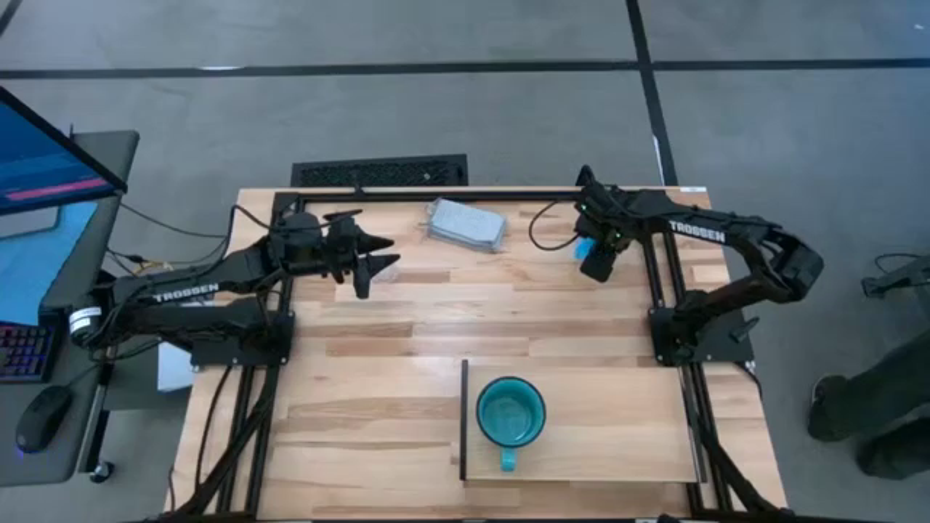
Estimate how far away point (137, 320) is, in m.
0.754
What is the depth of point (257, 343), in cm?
94.6
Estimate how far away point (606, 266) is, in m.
0.969
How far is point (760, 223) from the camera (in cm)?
68.5
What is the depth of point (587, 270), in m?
0.970
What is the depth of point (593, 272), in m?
0.967
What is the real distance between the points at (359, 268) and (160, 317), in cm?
34.6
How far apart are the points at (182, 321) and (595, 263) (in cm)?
79.1
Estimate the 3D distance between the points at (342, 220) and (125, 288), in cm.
33.7
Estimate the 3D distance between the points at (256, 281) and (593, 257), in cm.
65.2
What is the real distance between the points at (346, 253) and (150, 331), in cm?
35.3
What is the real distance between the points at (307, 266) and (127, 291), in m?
0.262
